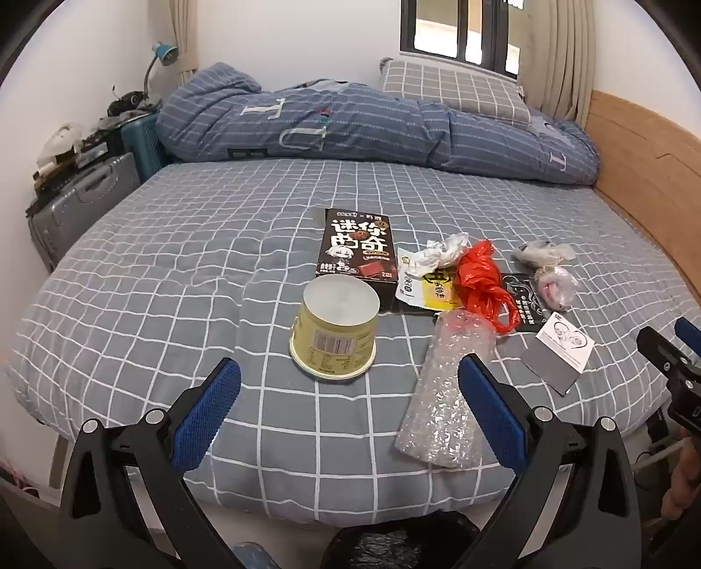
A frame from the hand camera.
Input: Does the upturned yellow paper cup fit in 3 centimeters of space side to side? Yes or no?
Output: no
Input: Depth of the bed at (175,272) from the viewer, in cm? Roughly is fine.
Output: 35
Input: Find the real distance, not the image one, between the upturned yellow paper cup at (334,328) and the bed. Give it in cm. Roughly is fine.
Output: 29
